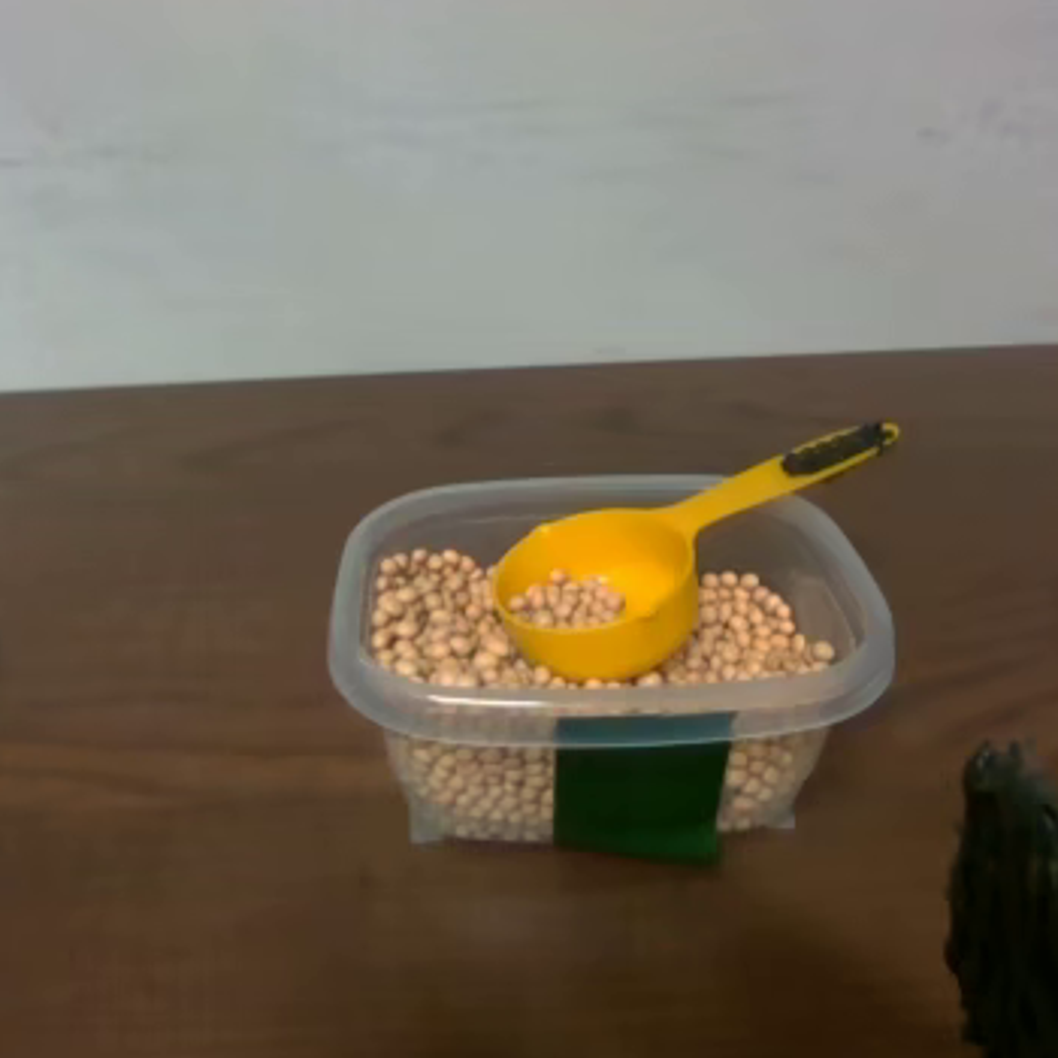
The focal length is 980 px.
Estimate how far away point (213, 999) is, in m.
0.262
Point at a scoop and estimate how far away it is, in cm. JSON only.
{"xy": [627, 542], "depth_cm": 31.0}
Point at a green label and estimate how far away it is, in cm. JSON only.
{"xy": [642, 784], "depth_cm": 27.3}
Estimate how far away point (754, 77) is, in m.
0.532
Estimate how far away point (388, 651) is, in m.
0.284
